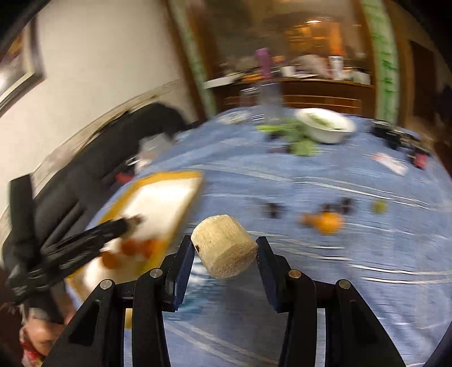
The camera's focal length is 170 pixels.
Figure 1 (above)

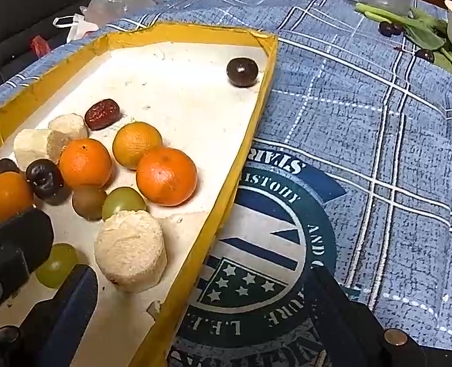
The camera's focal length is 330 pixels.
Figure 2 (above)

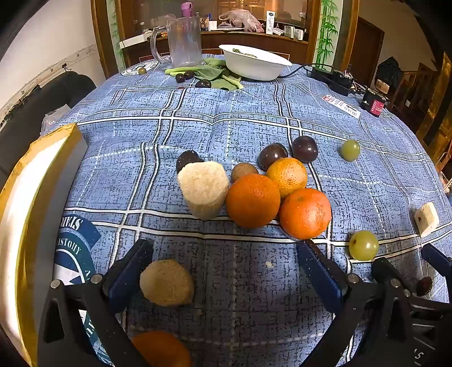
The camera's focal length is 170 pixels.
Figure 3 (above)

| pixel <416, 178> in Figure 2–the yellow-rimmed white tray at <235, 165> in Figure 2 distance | 14.6 centimetres |
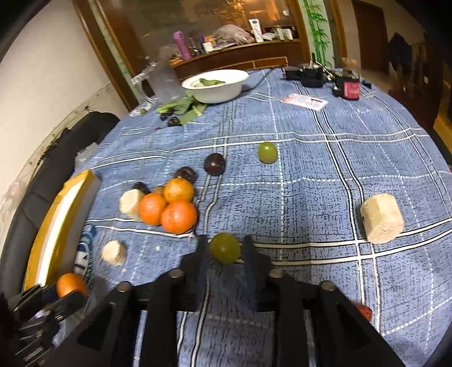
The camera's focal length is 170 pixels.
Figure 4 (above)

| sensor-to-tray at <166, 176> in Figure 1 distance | 36.2 centimetres |
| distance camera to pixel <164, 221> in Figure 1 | 31.0 centimetres |
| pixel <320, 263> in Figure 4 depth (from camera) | 11.3 centimetres |
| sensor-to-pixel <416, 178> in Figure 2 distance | 21.0 centimetres |
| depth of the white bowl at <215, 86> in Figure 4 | 29.0 centimetres |
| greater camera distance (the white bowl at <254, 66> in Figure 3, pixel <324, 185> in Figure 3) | the white bowl at <254, 66> in Figure 3 |
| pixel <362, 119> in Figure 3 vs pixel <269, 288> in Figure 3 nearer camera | pixel <269, 288> in Figure 3 |
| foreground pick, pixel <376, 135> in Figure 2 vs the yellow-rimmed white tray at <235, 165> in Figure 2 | the yellow-rimmed white tray at <235, 165> in Figure 2 |
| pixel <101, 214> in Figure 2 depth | 17.7 centimetres |
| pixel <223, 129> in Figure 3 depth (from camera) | 18.1 centimetres |
